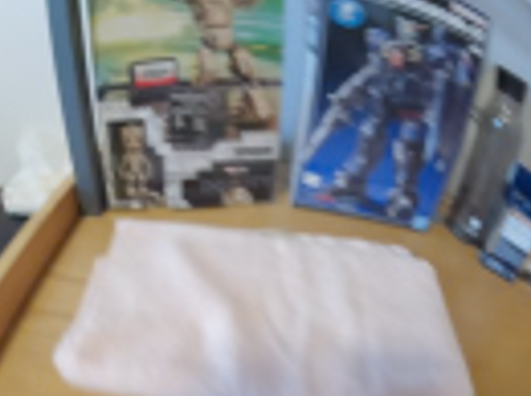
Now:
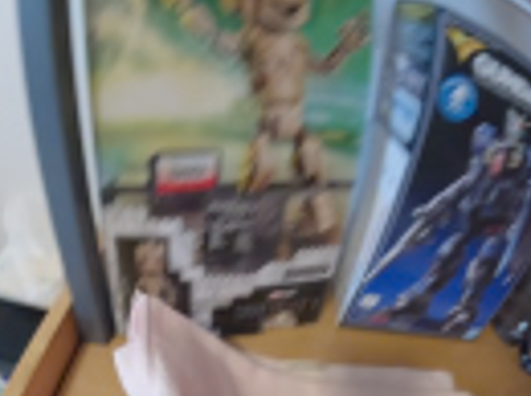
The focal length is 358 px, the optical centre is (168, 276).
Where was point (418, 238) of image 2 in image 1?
[341, 121]
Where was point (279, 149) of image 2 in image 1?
[218, 56]
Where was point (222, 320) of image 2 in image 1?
[191, 192]
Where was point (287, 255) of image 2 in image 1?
[235, 135]
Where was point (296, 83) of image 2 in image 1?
[226, 14]
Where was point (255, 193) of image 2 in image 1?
[204, 87]
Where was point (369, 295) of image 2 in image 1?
[310, 173]
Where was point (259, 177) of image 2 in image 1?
[205, 76]
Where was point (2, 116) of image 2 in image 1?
[19, 64]
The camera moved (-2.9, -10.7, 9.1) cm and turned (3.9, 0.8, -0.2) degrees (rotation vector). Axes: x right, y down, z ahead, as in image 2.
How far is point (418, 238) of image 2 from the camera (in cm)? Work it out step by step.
Same point in image 1: (341, 121)
Lens distortion: too large to triangulate
Estimated depth ≈ 23.5 cm
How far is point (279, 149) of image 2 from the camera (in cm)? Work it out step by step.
Same point in image 1: (218, 56)
Lens distortion: too large to triangulate
Estimated depth ≈ 22.3 cm
